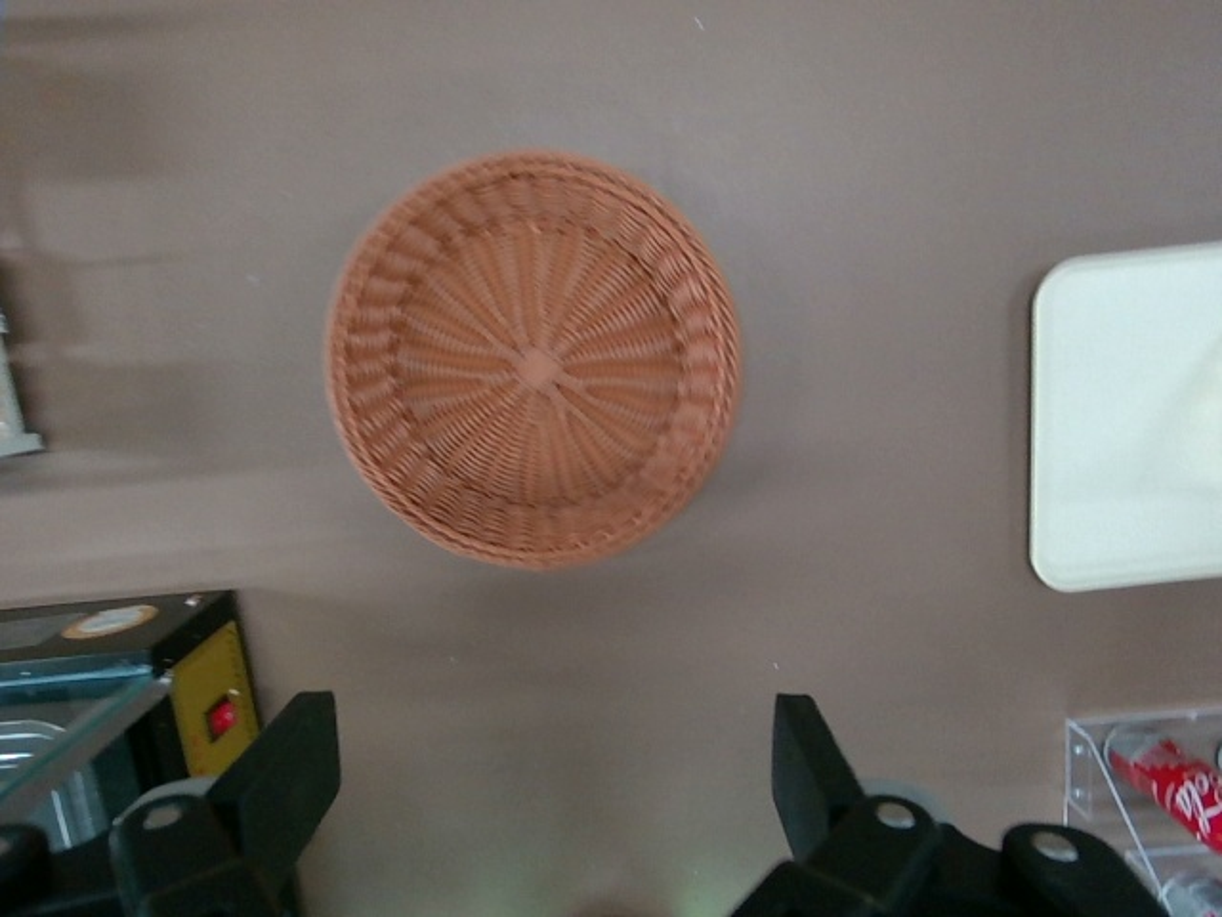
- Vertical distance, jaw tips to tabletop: 436 mm
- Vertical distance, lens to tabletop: 585 mm
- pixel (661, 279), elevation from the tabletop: 19 mm
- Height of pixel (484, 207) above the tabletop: 27 mm
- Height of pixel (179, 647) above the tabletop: 89 mm
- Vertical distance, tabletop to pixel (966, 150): 0 mm
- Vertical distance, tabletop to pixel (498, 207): 25 mm
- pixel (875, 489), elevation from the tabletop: 0 mm
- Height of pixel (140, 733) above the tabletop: 133 mm
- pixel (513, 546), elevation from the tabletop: 52 mm
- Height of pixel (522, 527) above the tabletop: 34 mm
